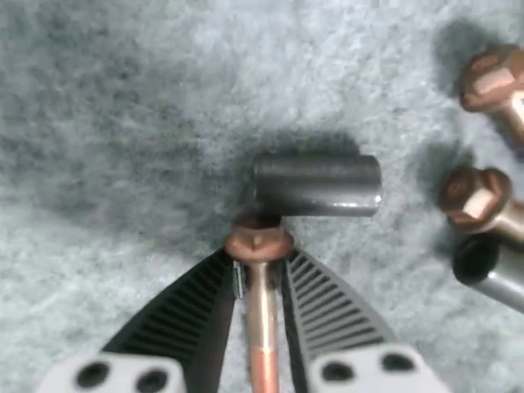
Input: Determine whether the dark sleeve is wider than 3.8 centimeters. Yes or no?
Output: no
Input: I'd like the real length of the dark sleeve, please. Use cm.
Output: 3.4
